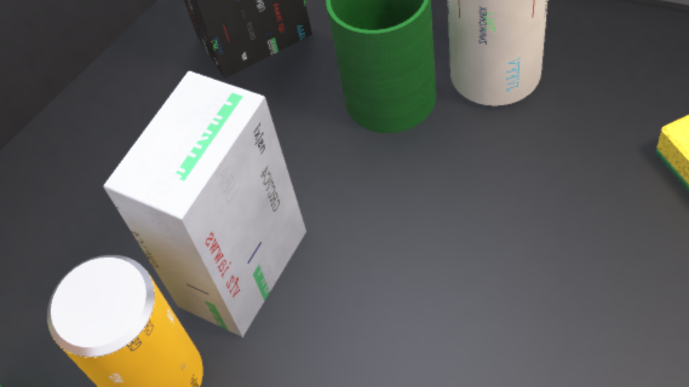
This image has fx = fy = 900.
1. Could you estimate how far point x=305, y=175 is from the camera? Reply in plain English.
Point x=305, y=175 sits about 699 millimetres away.
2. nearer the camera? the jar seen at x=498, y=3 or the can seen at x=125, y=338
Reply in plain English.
That's the can.
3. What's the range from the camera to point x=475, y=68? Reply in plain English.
Close to 676 millimetres.
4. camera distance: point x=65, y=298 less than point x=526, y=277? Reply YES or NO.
YES
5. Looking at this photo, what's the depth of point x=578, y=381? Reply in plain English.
Somewhere near 586 millimetres.
